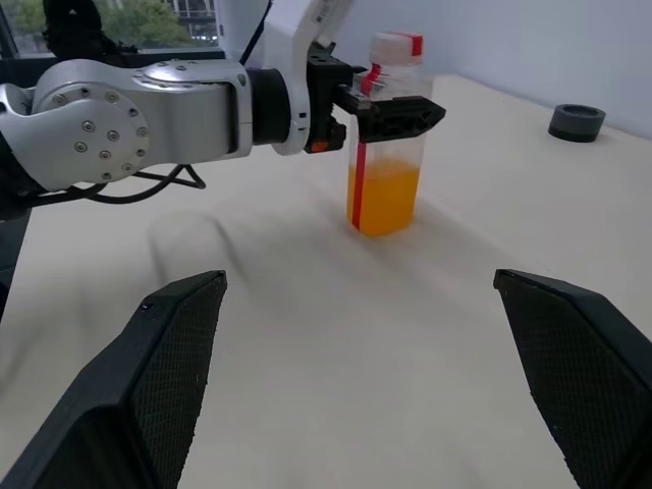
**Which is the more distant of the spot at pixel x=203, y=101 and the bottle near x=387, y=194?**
The bottle near x=387, y=194

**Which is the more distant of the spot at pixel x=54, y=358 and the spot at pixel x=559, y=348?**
The spot at pixel x=54, y=358

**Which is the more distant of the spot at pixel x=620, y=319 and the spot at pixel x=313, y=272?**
The spot at pixel x=313, y=272

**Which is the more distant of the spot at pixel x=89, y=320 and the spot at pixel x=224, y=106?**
The spot at pixel x=89, y=320

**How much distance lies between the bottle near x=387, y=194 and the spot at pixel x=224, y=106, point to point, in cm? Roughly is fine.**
15 centimeters

